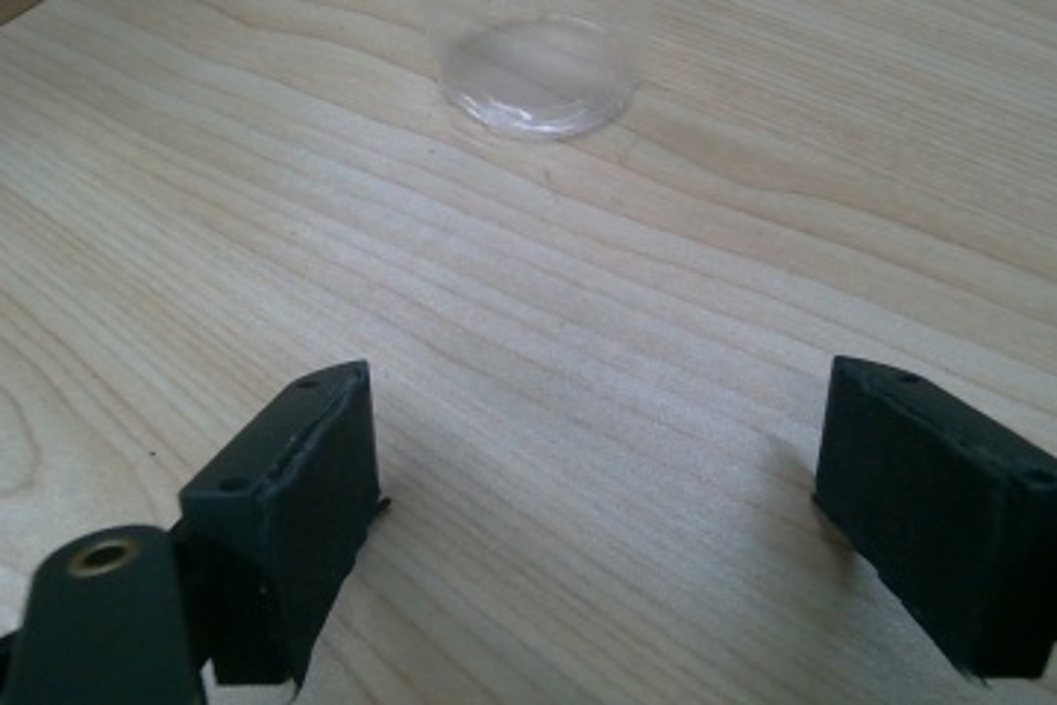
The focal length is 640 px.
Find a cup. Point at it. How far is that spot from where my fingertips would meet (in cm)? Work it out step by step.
Where the fingertips would meet: at (592, 389), depth ~ 11.2 cm
Cup: at (535, 54), depth ~ 15.2 cm
Forward = object depth - fingertip depth = 15.2 - 11.2 = 4.0 cm
Right of the fingertips ~ -1.0 cm
Down from the fingertips ~ -7.7 cm
Distance = sqrt(forward**2 + right**2 + down**2) = sqrt(4.0**2 + (-1.0)**2 + (-7.7)**2) = 8.7 cm
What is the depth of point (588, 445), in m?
0.108
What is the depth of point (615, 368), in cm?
11.5
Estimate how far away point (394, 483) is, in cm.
10.4
